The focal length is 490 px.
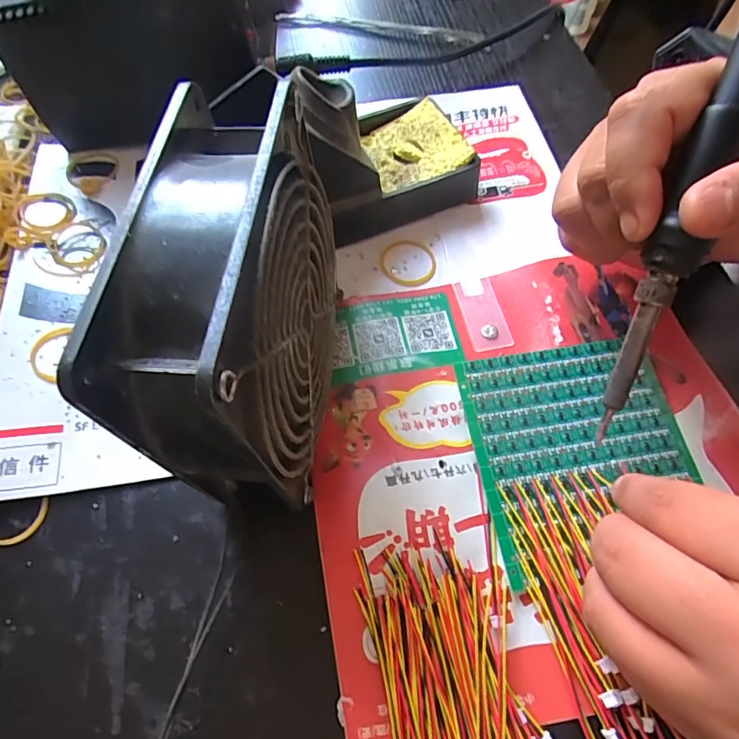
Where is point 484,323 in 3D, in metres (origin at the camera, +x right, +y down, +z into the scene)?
(0.060, -0.024, 0.257)

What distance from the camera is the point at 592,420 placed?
0.737ft

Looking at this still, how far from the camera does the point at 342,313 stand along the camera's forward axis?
26.3 centimetres

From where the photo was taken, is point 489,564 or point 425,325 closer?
point 489,564

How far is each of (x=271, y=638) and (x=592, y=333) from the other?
0.204m

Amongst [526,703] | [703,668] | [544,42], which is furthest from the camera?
[544,42]

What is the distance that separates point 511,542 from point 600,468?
53 millimetres

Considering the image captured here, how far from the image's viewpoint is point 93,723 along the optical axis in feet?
0.595

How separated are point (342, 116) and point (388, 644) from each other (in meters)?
0.233

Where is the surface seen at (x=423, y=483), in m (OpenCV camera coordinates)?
(0.024, 0.050, 0.216)

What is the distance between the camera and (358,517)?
0.684ft

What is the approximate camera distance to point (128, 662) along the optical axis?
191mm

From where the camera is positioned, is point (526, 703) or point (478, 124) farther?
point (478, 124)

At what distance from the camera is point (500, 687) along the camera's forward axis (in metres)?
0.176

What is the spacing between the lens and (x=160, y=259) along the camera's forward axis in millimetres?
135

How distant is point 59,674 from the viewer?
0.619 feet

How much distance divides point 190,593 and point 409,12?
1.431ft

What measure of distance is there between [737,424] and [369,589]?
0.180 m

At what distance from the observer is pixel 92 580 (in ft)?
0.672

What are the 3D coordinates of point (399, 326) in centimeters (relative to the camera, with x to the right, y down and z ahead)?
(1.6, -2.2, 25.6)

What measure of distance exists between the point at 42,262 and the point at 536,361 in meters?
0.274

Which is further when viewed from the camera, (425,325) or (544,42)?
(544,42)

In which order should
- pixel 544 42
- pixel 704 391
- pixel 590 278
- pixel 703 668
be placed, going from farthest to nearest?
pixel 544 42 > pixel 590 278 > pixel 704 391 > pixel 703 668
